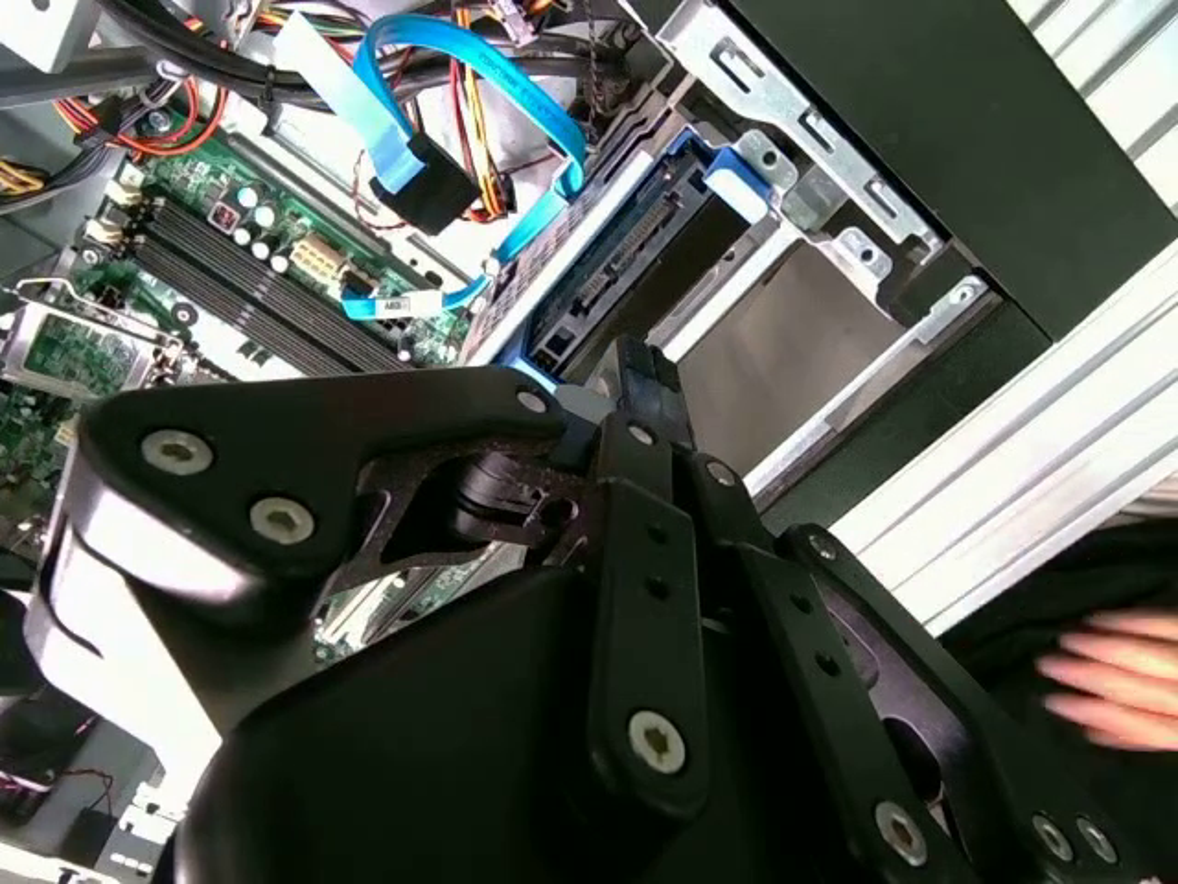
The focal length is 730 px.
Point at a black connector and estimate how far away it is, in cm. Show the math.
Position in the image: (444, 188)
Edges: (397, 217), (453, 158)
Apparent size = √((453 − 397)² + (217 − 158)²) = 81 px
Real size ≈ 1.5 cm
Distance from the camera = focal length × real size ÷ apparent size = 730 × 1.5 ÷ 81 = 13.5 cm
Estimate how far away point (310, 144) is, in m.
0.310
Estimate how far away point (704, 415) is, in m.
0.309
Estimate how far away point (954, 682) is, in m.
0.101
